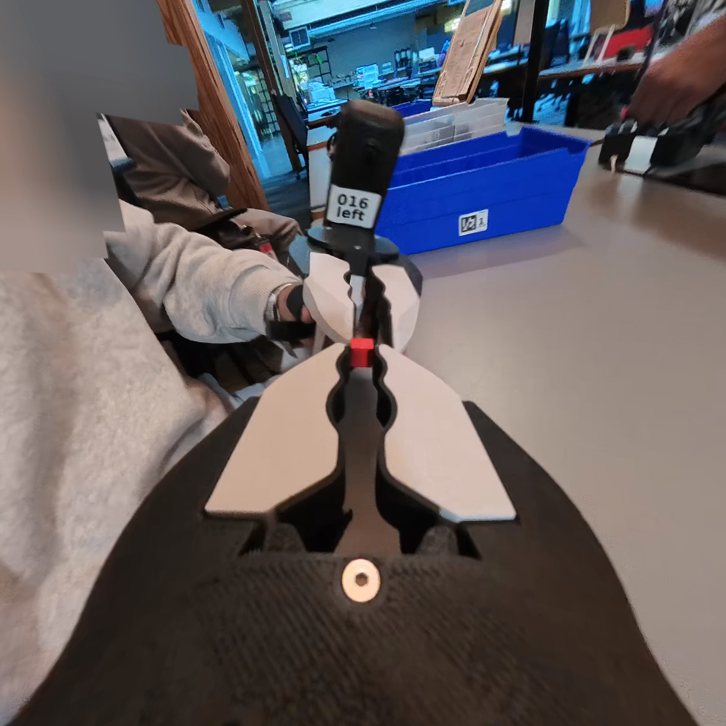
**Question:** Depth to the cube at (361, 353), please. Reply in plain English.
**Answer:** Estimated at 13.5 cm.

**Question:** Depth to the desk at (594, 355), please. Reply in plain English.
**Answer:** Estimated at 27.1 cm.

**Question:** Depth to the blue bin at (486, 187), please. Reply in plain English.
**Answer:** Estimated at 42.3 cm.

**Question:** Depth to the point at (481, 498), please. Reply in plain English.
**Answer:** Estimated at 6.8 cm.

